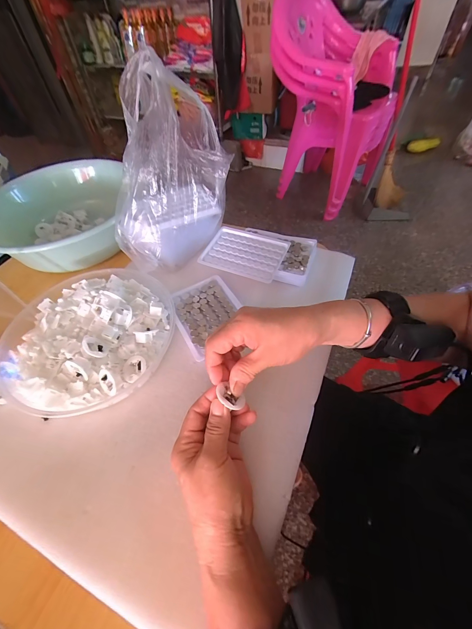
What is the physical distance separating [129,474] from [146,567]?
0.078m

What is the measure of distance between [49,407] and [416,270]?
1.669 metres

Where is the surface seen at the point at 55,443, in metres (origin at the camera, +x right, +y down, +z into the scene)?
(-0.202, 0.144, 0.306)

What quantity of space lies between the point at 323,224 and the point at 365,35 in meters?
0.967

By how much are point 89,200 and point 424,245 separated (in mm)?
1742

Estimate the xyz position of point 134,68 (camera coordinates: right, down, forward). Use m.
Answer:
(-0.128, -0.311, 0.340)

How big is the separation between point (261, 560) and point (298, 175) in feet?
7.610

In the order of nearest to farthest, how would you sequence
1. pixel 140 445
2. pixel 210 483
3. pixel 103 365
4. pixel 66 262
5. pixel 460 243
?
1. pixel 210 483
2. pixel 140 445
3. pixel 103 365
4. pixel 66 262
5. pixel 460 243

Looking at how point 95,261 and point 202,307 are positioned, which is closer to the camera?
point 202,307

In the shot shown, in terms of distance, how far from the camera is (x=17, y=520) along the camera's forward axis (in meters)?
0.254

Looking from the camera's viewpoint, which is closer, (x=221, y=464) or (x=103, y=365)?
(x=221, y=464)

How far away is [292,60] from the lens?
139.0cm

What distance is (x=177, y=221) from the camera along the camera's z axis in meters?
0.424

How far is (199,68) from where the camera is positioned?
1.933m

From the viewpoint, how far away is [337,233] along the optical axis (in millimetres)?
1683

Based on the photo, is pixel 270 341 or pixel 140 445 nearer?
pixel 270 341

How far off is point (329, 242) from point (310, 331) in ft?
5.055

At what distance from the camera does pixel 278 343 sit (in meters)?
0.263

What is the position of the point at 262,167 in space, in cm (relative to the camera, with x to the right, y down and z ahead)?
(22.4, -124.8, 232.8)

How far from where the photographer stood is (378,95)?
177.6cm

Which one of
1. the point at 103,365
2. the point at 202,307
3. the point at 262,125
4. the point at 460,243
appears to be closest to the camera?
the point at 103,365

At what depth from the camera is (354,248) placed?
5.301 ft

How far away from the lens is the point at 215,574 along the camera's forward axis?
211mm
